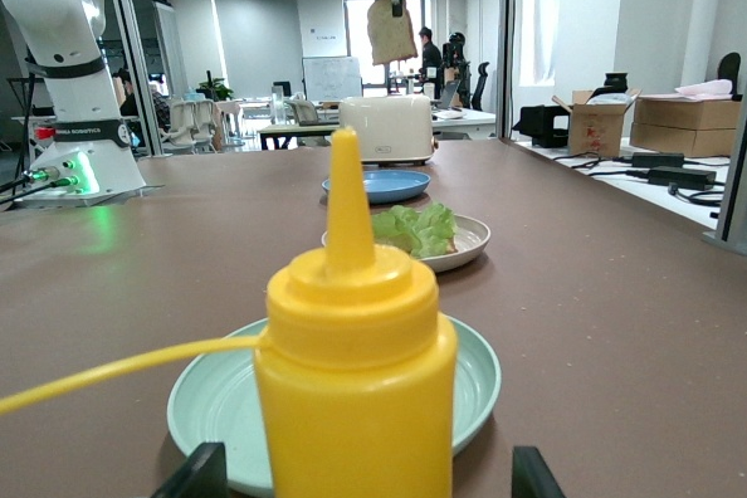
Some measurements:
Q1. Hey, is the mint green plate near <214, 406> within 10 inches of your fingertips right now? Yes or no?
A1. Yes

Q2. How far should I advance the hand so its fingertips are level with the lettuce near <423, 234>? In inches, please. Reply in plain English.
A2. 15.3 inches.

Q3. Is the robot's tool lined up with the lettuce near <423, 234>, allowing 1 inch of error? Yes or no?
A3. No

Q4. in gripper frame, up/down to the yellow squeeze bottle near <356, 350>? In inches, please. Reply in plain English.
A4. Target offset 2.1 inches up.

Q5. How far away from the viewer does the yellow squeeze bottle near <356, 350> sit? In inches, please. Reply in plain English.
A5. It's roughly 3.6 inches from the lens.

